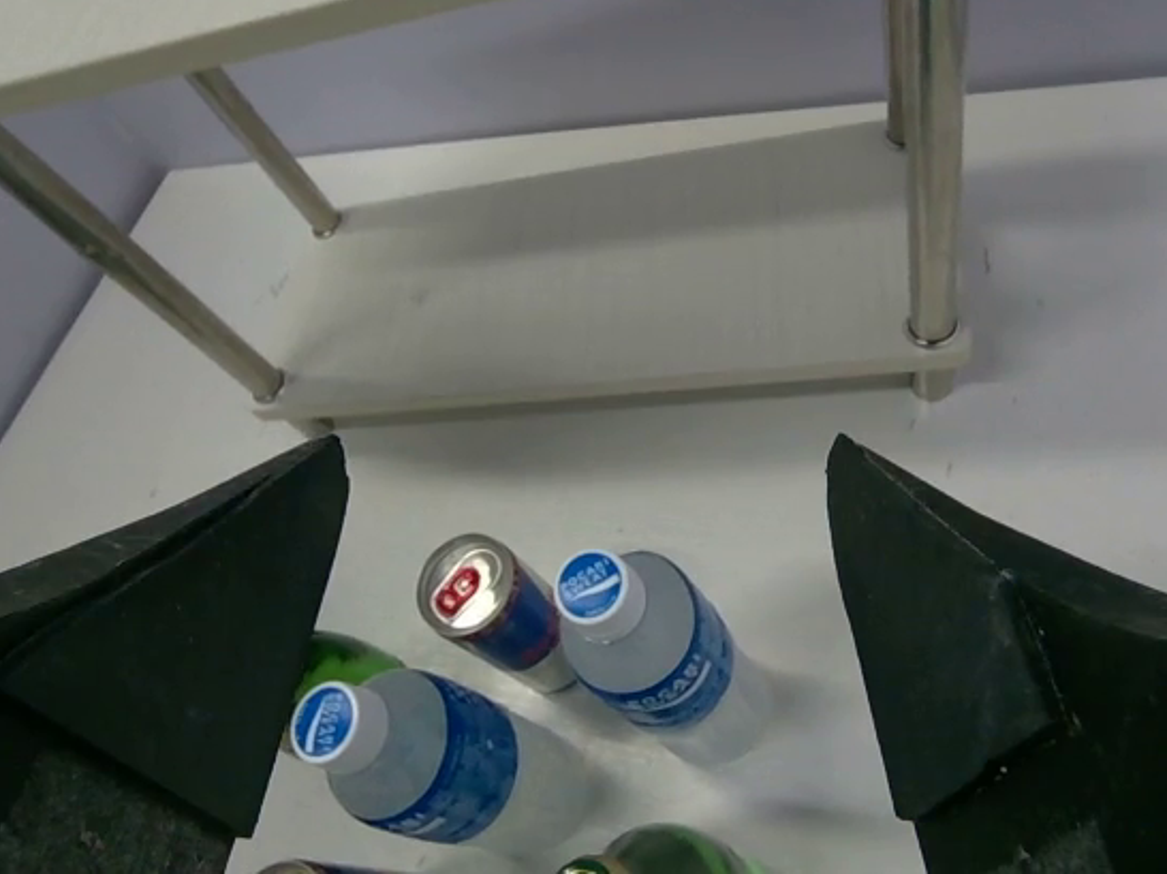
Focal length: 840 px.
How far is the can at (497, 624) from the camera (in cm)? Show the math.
Physical size ≈ 4.7 cm
Endpoints: (480, 655), (529, 570)
Size in pixels = √((529 − 480)² + (655 − 570)²) = 98 px
Depth = focal length × physical size / size in pixels = 840 × 4.7 / 98 = 40.3 cm
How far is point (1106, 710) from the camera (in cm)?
6.2
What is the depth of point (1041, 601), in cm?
7.7
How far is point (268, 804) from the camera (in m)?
0.513
